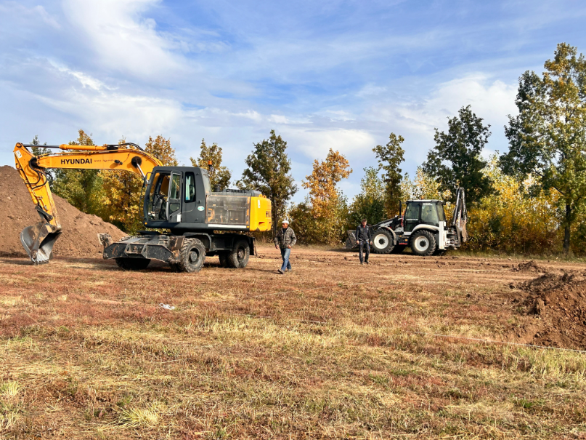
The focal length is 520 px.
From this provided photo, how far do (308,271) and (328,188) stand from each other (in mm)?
21703

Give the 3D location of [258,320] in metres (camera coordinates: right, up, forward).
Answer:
(-0.57, -1.68, 8.81)

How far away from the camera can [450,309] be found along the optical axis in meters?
10.4

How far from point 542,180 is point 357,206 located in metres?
13.6

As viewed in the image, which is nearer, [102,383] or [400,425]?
[400,425]

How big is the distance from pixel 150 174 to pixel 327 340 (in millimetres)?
10545

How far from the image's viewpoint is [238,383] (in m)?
5.56

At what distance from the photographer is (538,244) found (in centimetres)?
2740

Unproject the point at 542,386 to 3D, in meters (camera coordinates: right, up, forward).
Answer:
(2.77, -1.85, 5.82)

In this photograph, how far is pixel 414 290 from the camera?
12967 millimetres

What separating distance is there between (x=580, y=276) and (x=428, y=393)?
1046 centimetres

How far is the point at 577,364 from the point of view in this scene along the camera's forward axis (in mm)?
6595

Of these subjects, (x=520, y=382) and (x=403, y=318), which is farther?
(x=403, y=318)

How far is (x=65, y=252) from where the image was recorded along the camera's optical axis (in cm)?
2241

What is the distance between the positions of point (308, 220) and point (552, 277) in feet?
82.7

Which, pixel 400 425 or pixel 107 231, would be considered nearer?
pixel 400 425

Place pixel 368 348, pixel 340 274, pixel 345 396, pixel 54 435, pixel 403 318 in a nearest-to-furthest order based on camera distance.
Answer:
pixel 54 435 < pixel 345 396 < pixel 368 348 < pixel 403 318 < pixel 340 274

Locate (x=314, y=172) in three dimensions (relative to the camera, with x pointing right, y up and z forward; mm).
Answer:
(1642, 3556, 39499)

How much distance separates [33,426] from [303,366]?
9.72 feet

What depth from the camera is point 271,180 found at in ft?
124

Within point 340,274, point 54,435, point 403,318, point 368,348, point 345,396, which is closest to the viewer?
point 54,435

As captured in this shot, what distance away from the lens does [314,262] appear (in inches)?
877

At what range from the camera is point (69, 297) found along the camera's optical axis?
1075cm
